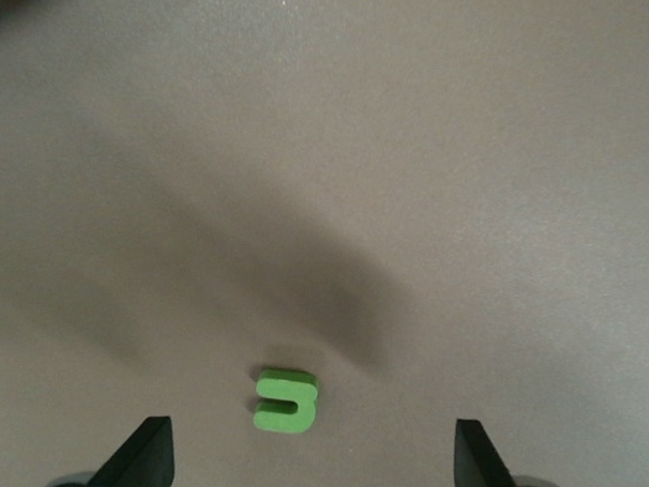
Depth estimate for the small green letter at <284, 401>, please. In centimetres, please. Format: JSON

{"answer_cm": 19.2}

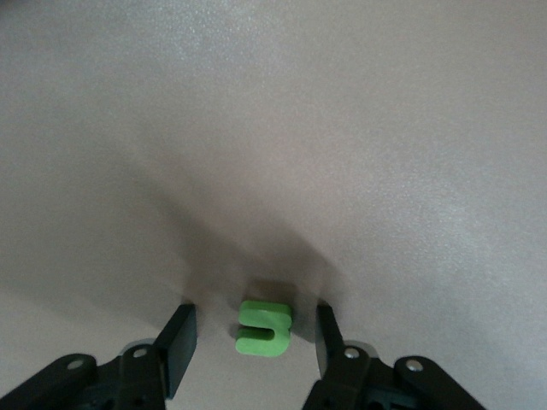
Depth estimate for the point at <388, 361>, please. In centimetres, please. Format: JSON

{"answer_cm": 15.6}

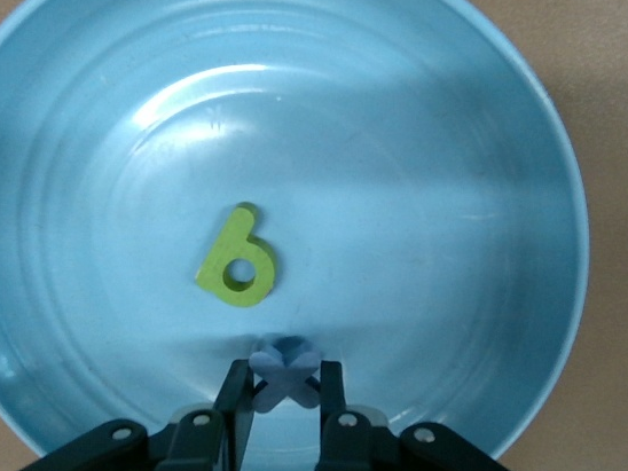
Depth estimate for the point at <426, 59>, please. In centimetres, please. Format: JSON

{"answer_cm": 12.7}

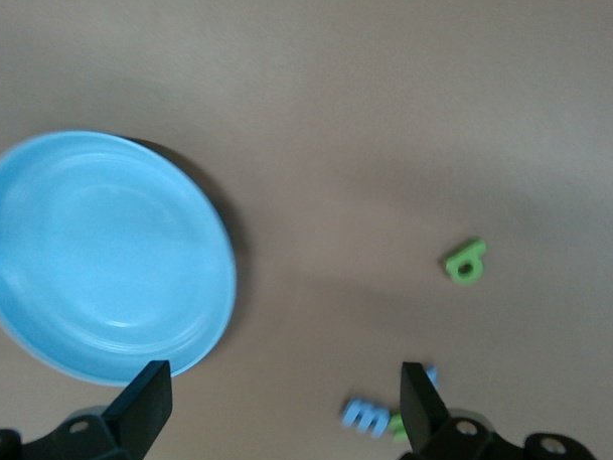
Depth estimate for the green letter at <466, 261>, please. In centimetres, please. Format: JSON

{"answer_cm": 28.4}

